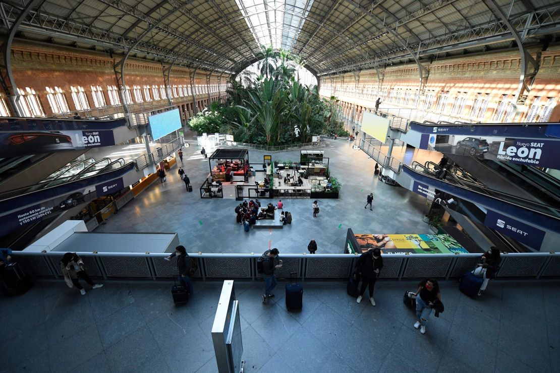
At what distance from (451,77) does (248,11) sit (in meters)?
26.5

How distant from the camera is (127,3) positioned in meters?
17.7

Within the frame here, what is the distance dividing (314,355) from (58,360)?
4.11 m

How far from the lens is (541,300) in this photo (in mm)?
4871

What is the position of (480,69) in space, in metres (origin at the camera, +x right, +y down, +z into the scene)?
(14.61, -8.57, 17.19)

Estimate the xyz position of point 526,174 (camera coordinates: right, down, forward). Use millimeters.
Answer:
(11300, -566, 10766)

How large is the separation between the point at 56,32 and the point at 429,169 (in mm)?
24498

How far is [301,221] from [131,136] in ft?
36.7

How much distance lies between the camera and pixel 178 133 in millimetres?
23953

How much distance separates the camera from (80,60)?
62.8ft

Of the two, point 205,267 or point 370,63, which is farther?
point 370,63

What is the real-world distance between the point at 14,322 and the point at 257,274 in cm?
449

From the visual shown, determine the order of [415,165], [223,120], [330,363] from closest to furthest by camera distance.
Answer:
[330,363]
[415,165]
[223,120]

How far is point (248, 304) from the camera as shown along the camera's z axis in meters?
4.76

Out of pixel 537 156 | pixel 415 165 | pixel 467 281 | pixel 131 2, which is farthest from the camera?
pixel 131 2

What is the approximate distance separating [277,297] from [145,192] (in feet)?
51.9

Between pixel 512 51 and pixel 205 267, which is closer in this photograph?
pixel 205 267

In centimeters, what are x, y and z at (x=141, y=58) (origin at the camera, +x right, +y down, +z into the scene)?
(-1717, -1586, 2917)

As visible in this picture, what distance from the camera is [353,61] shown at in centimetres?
4244

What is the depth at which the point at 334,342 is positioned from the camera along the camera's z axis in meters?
4.12

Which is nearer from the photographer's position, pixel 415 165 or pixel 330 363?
pixel 330 363

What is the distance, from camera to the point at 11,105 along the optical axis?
13.0 m

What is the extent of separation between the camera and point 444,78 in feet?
69.3
